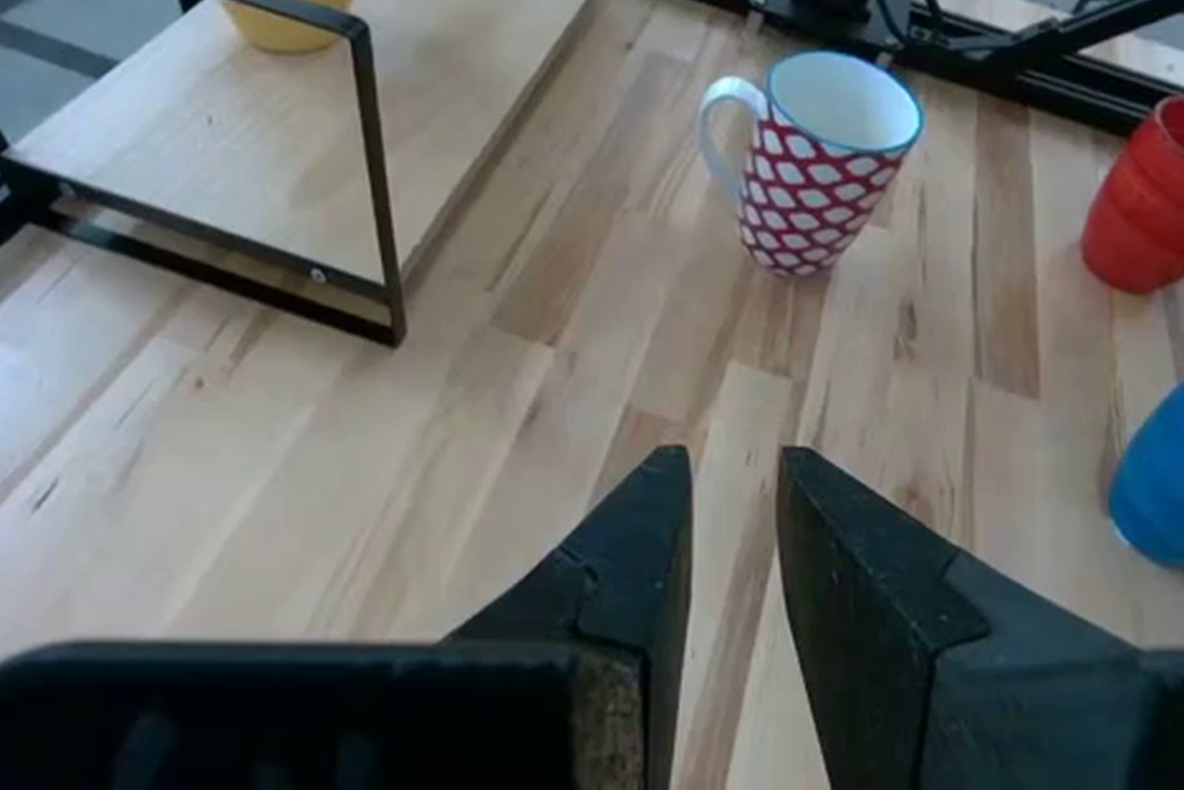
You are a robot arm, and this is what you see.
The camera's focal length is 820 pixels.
> Does the width of the red-patterned mug at x=834, y=109 exceed 20 cm? Return a boolean.
False
